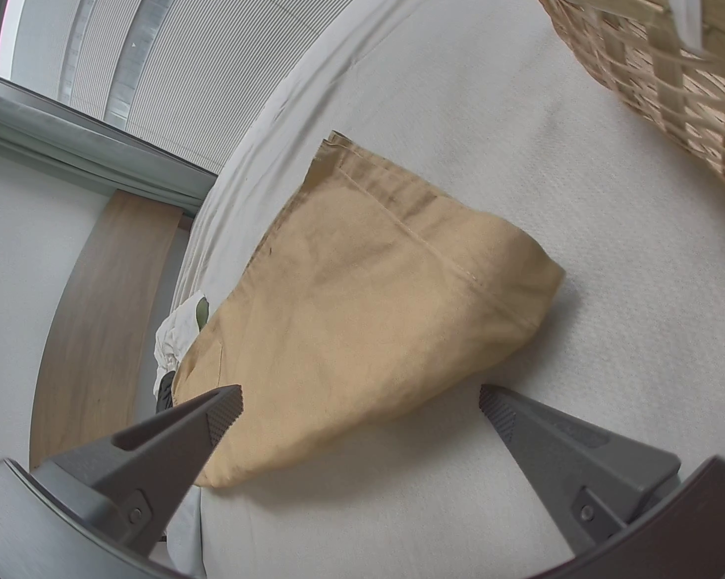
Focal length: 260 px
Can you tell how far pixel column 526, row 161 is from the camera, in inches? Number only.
3.8
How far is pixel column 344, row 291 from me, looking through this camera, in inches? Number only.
5.5
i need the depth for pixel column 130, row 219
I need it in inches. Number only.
37.0
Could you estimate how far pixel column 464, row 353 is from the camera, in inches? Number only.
3.0
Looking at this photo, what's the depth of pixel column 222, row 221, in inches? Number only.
21.2
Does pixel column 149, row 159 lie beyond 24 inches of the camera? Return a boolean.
true
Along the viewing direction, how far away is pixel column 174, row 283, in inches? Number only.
39.9
